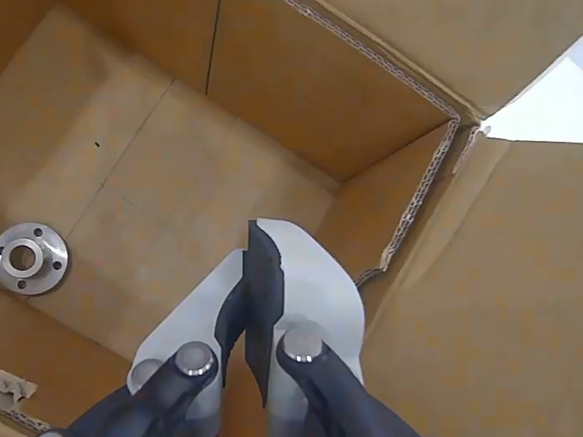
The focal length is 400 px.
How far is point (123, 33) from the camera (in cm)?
31.1
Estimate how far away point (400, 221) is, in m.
0.208
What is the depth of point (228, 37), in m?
0.243
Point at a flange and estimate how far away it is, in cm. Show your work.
Location: (32, 261)
Opposite edges: (30, 223), (30, 295)
Apparent size = 295 − 223 = 72 px
True size ≈ 5.6 cm
Distance = focal length × true size ÷ apparent size = 400 × 5.6 ÷ 72 = 31.1 cm
